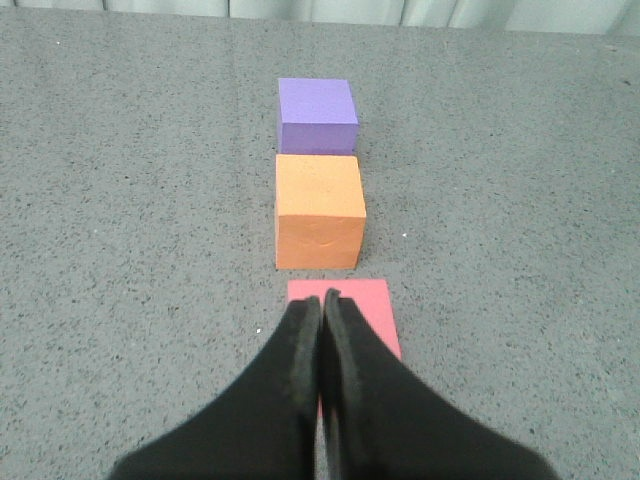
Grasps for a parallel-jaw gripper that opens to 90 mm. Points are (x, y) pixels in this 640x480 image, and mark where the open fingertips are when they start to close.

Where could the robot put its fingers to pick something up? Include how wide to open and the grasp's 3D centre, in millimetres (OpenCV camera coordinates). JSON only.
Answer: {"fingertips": [[259, 213], [369, 213]], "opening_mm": 81, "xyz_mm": [-4, -3, 358]}

